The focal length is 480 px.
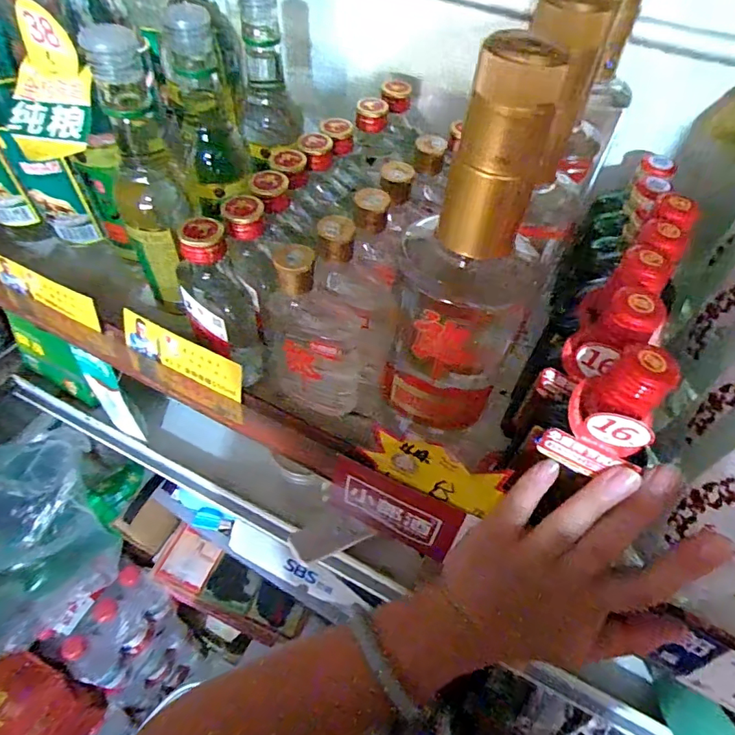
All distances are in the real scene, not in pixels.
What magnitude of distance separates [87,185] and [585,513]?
1.348 feet

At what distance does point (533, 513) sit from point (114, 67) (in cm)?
35.5

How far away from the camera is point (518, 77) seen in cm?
16.3

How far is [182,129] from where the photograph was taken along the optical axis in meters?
0.340

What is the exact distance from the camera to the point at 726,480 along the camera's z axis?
222mm

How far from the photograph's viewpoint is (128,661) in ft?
2.831

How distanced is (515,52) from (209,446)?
0.620m

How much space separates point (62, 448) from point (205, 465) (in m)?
0.232

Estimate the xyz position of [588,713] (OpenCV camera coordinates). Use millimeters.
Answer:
(250, 391, 545)

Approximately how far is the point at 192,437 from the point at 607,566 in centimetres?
54.9

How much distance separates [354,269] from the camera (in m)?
0.331

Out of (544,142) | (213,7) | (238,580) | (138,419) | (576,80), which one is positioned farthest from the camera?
(238,580)

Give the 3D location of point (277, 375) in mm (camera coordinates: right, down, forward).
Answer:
(-70, 6, 377)

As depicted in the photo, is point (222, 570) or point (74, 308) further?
point (222, 570)

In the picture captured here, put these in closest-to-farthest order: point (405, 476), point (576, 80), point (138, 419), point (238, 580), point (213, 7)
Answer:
1. point (576, 80)
2. point (405, 476)
3. point (213, 7)
4. point (138, 419)
5. point (238, 580)

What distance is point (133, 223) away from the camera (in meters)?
0.346

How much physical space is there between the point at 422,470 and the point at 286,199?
0.217m

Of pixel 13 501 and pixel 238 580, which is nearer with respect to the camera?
pixel 13 501

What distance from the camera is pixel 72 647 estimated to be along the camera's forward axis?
751mm

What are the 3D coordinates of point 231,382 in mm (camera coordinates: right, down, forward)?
(-98, 11, 345)

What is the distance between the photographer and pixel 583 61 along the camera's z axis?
21.4cm

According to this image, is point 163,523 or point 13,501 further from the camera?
point 163,523

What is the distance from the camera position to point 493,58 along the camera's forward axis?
0.534ft
